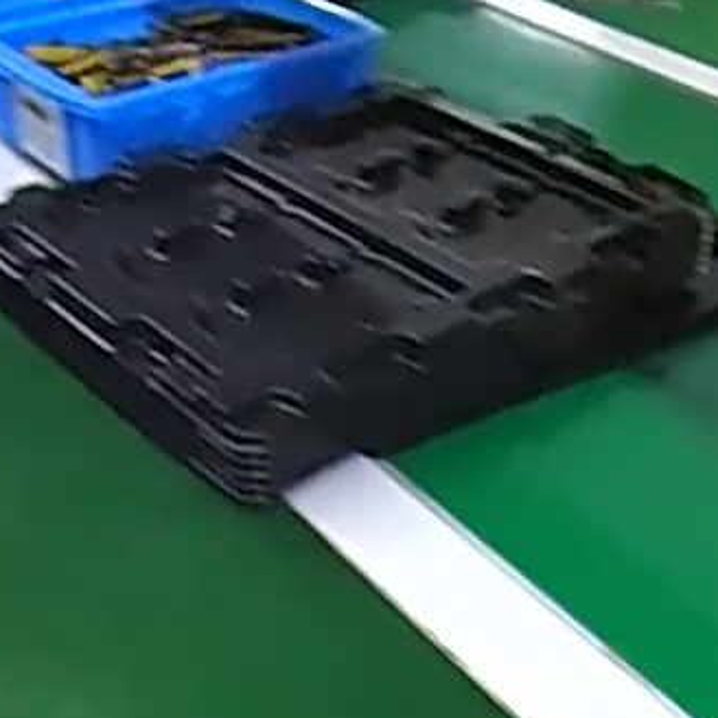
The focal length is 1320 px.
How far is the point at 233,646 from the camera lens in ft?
1.428

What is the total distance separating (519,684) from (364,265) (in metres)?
0.218

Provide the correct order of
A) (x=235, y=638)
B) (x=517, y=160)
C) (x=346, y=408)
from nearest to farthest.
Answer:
(x=235, y=638), (x=346, y=408), (x=517, y=160)

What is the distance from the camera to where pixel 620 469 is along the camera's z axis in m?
0.557

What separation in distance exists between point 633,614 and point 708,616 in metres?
0.032

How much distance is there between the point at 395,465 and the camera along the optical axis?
0.520 metres

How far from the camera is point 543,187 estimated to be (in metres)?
0.628

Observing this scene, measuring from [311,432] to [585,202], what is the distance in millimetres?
202

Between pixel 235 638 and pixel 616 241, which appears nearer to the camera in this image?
pixel 235 638

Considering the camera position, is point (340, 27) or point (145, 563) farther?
point (340, 27)

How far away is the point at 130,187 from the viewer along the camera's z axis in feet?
2.051

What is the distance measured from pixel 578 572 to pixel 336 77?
1.052ft

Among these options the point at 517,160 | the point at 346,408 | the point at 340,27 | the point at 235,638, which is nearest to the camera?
the point at 235,638

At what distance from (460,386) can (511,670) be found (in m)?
0.139

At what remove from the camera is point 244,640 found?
43.8 cm

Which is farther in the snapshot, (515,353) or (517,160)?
(517,160)

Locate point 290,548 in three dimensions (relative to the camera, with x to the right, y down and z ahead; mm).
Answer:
(-24, 67, 471)

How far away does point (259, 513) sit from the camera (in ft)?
1.590

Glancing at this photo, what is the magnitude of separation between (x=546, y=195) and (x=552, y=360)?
10.9 centimetres

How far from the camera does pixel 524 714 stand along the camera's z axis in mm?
410

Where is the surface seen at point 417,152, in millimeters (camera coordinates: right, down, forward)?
(29, -104, 656)

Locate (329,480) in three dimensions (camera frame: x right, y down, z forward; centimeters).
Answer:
(-1.1, 4.5, 49.7)

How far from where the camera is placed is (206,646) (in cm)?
43.4
